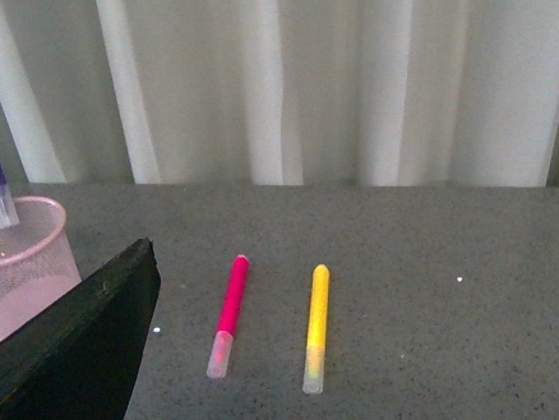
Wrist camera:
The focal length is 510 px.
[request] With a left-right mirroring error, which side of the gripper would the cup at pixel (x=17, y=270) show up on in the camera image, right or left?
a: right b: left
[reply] a: right
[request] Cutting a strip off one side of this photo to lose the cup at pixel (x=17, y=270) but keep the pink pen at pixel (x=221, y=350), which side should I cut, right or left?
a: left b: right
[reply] a: left
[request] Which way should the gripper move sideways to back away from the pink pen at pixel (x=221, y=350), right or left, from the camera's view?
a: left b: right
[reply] b: right
